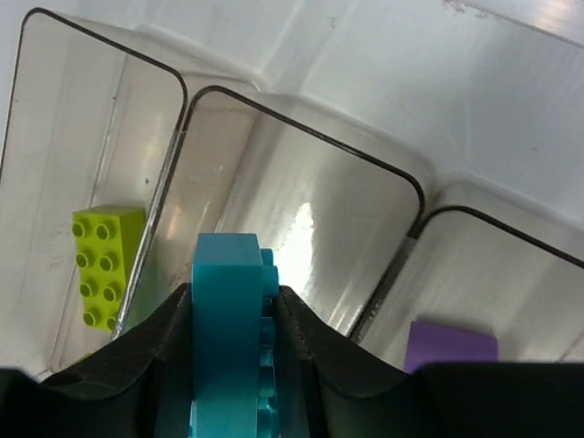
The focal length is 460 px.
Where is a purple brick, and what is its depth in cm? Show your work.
Position in the image: (433, 343)
Edge pixels: (407, 346), (497, 346)
Size in pixels = 497 - 407 = 90 px
Real size ≈ 3.3 cm
Distance = focal length * real size / size in pixels = 460 * 3.3 / 90 = 16.9 cm
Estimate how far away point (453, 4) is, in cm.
16.1
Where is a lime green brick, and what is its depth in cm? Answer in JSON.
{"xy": [107, 232], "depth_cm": 22.7}
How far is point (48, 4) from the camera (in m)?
0.241
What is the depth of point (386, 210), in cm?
18.4
